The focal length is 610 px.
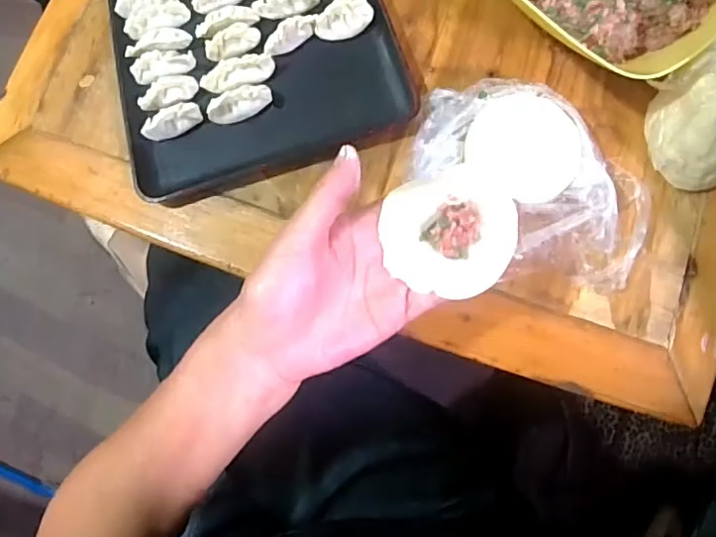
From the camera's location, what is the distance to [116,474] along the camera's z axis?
33.2cm

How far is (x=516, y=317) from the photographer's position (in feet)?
1.43

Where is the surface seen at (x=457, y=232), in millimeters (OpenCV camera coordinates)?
(54, -20, 330)

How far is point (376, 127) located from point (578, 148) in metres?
0.15

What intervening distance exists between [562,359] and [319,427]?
0.19 m

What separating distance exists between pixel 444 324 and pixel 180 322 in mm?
201

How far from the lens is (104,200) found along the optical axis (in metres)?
0.47

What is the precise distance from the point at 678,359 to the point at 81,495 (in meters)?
0.44

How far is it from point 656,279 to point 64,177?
490mm

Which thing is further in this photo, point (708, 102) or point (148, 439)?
point (708, 102)

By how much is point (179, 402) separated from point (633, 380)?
32.4cm

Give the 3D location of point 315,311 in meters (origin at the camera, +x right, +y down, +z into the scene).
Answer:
(-0.023, 0.023, 0.323)

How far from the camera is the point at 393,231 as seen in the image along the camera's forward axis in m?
0.34

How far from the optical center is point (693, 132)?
389 mm

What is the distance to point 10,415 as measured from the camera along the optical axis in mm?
1067

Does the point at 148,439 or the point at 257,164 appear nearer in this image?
the point at 148,439

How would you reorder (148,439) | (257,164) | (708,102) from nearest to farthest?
(148,439), (708,102), (257,164)

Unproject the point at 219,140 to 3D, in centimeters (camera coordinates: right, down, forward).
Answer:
(-10.7, -9.8, 45.6)

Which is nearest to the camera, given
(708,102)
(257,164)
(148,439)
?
(148,439)

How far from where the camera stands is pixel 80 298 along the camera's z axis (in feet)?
3.71

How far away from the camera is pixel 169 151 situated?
1.496ft

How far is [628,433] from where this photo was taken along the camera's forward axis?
3.203 feet
